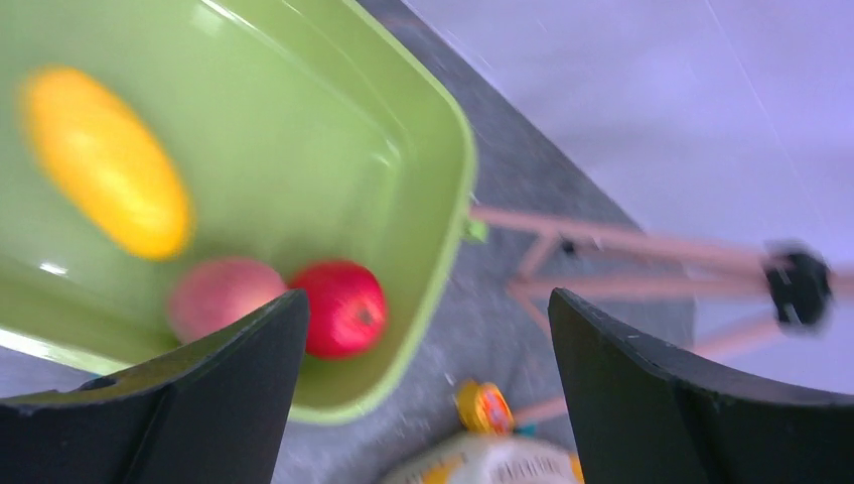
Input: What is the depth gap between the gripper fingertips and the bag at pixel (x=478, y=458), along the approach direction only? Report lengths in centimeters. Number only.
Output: 1.9
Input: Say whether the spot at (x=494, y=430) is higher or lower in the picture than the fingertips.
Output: lower
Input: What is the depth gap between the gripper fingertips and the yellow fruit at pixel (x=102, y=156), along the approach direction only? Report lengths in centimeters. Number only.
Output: 11.1
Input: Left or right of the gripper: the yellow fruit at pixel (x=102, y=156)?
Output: left
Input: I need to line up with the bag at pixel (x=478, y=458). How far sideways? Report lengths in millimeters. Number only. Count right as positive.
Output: 42
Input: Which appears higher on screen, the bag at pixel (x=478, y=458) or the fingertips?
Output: the fingertips
